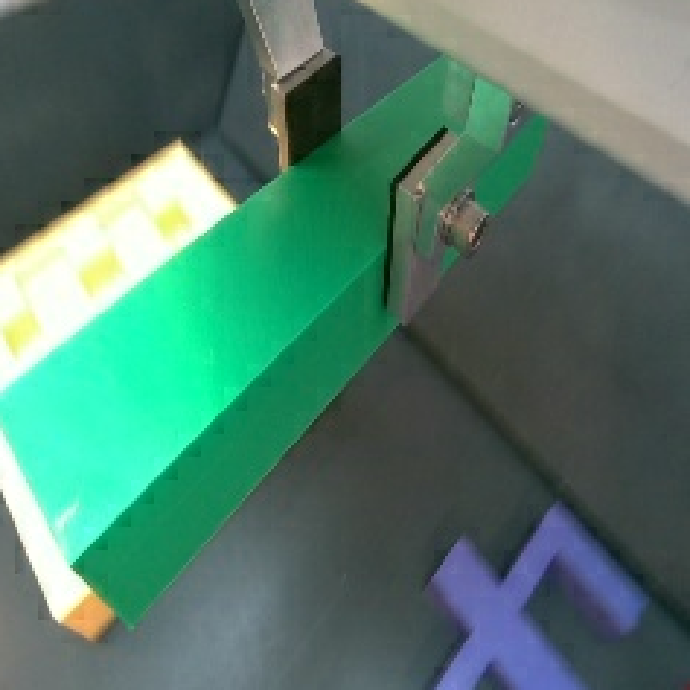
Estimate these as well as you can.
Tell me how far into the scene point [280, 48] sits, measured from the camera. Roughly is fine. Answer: 14 cm.
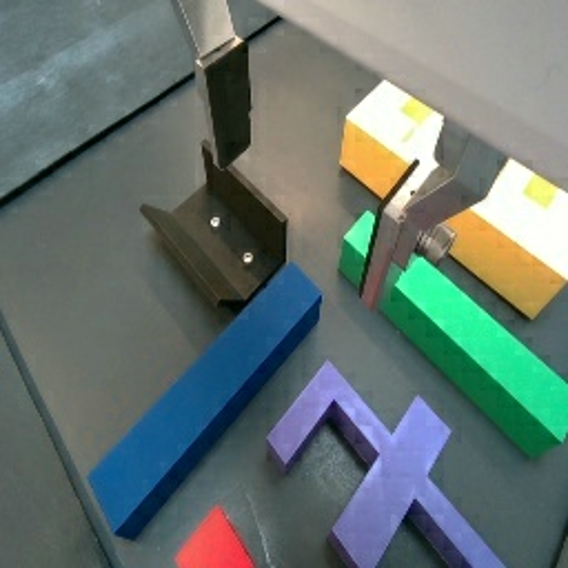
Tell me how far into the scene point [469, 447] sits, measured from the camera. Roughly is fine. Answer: 28 cm.
